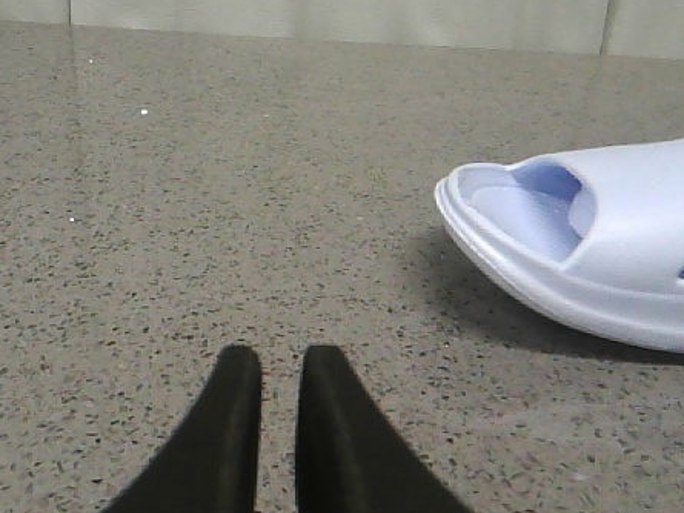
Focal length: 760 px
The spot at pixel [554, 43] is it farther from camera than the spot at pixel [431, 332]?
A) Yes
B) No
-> A) Yes
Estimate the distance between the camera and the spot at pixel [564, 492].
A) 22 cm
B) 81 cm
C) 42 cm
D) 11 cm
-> A) 22 cm
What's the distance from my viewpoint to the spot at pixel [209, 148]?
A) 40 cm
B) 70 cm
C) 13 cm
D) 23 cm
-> A) 40 cm
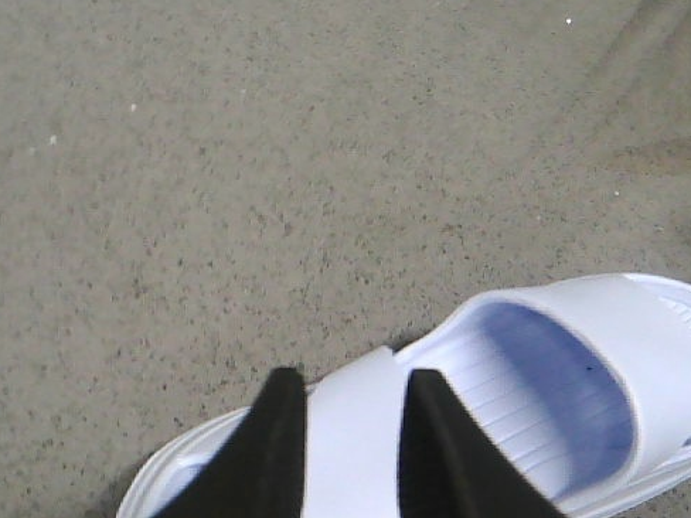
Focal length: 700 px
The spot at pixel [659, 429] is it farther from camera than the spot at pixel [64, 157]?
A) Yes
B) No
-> B) No
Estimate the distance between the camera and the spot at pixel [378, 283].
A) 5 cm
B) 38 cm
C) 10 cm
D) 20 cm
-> B) 38 cm
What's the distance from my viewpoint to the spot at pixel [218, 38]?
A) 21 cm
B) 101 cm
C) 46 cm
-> C) 46 cm
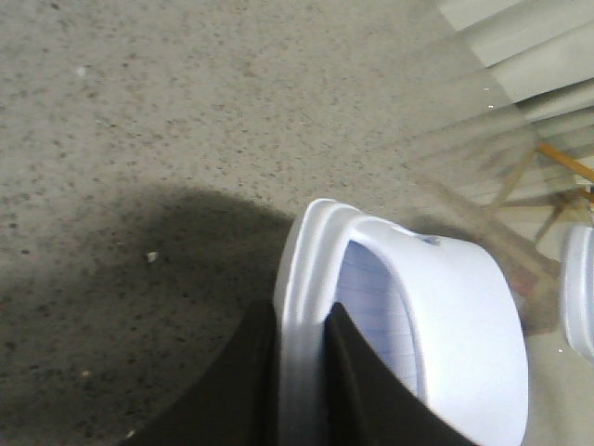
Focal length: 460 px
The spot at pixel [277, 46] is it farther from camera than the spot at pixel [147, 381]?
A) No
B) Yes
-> B) Yes
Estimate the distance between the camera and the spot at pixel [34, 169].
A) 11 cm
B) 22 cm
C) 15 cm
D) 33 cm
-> C) 15 cm
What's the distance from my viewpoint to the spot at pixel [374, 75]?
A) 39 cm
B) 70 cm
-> A) 39 cm
